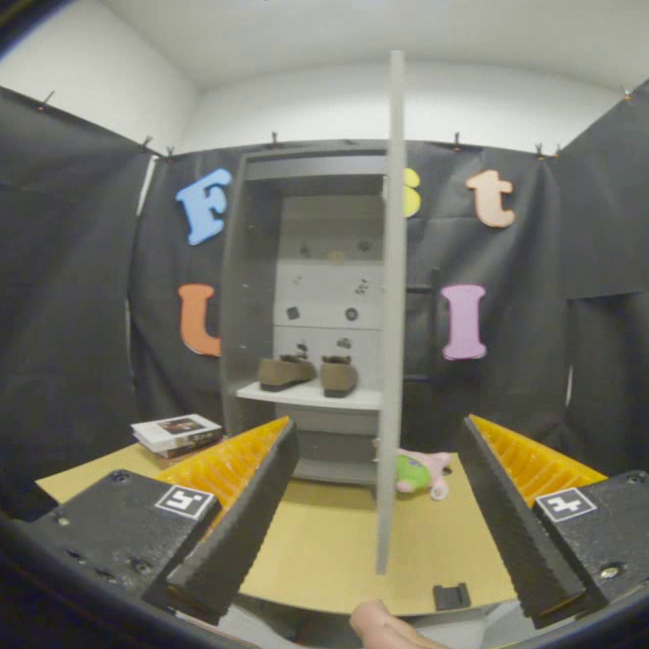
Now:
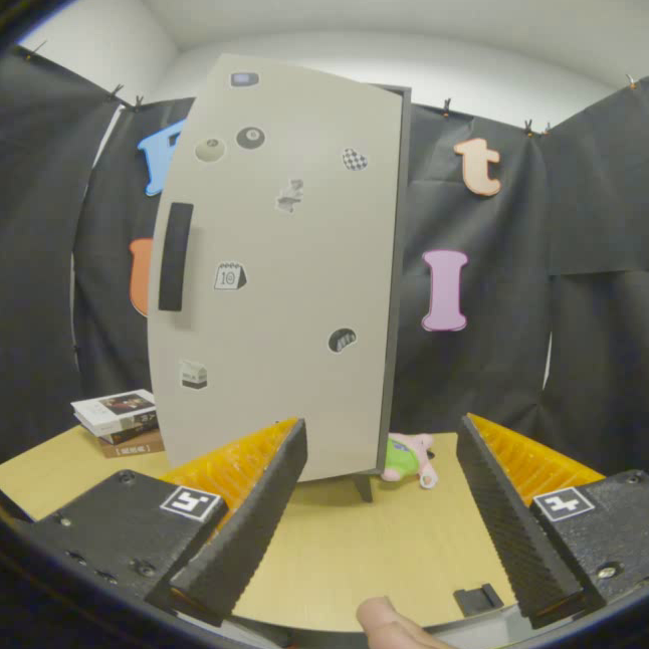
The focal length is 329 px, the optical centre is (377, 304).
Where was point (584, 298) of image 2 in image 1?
[599, 322]
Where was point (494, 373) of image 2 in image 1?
[518, 395]
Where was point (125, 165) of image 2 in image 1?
[166, 215]
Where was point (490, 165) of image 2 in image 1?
[503, 196]
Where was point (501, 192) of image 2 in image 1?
[515, 222]
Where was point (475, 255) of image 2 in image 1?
[492, 287]
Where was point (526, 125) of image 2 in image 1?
[537, 148]
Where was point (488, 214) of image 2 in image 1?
[504, 245]
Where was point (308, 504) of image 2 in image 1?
[333, 511]
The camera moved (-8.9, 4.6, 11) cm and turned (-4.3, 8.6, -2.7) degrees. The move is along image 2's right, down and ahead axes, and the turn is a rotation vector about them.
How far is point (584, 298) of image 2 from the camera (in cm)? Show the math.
In image 1: (599, 322)
Lens distortion: too large to triangulate
Depth ≈ 99.3 cm
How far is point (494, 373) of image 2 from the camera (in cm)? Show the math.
In image 1: (518, 395)
Lens distortion: too large to triangulate
Depth ≈ 117.0 cm
